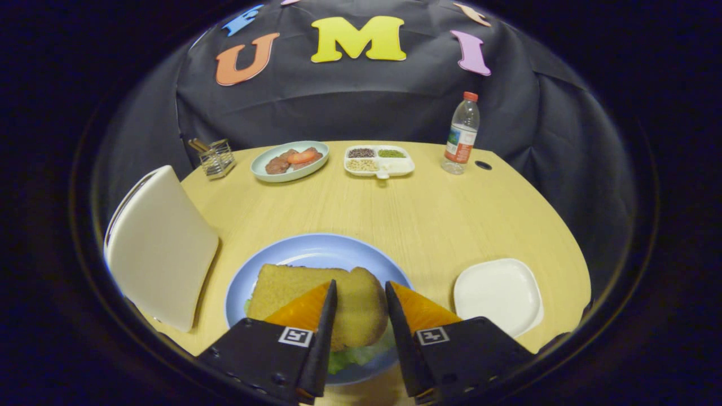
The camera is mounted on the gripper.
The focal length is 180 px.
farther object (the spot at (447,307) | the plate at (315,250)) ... plate at (315,250)
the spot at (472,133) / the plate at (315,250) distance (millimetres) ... 413
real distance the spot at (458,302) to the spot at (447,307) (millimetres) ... 15
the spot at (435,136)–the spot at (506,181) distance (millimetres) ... 411
